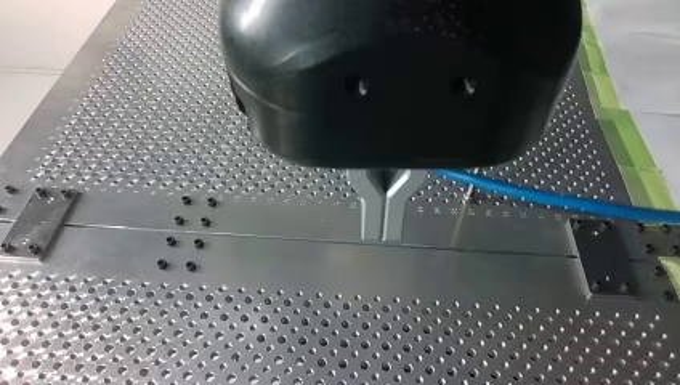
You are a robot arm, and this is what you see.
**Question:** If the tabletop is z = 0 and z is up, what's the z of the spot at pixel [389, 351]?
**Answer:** About 0.0 cm.

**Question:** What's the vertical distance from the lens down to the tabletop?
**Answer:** About 44.0 cm.

